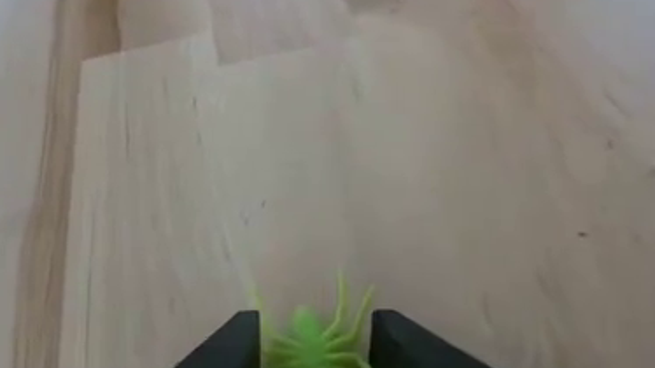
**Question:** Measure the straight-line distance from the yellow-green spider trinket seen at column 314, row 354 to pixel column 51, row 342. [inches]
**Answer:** About 2.3 inches.

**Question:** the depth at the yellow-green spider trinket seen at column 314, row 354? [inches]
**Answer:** About 4.3 inches.

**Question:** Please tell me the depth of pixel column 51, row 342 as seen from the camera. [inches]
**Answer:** About 4.5 inches.

